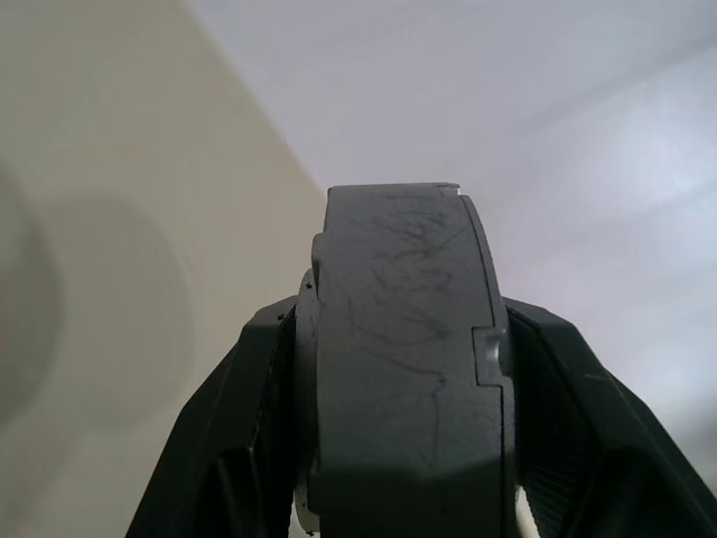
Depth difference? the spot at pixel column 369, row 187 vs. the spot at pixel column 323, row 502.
3.3 cm.
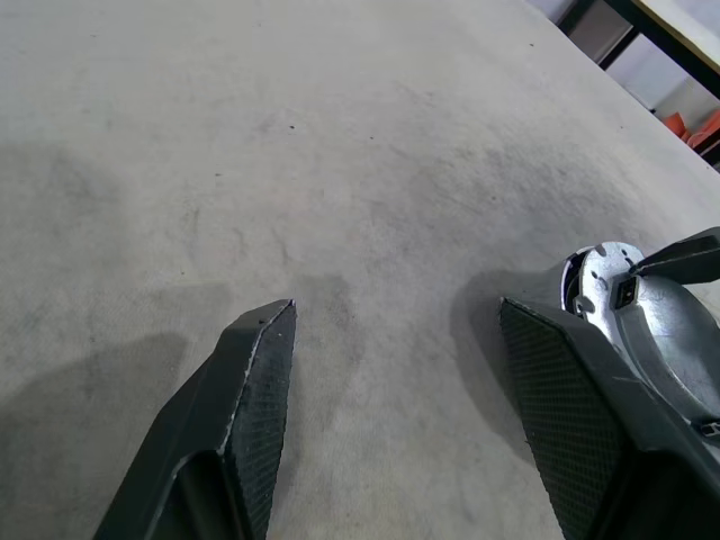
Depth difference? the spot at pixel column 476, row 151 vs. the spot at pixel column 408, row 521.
14.2 cm.
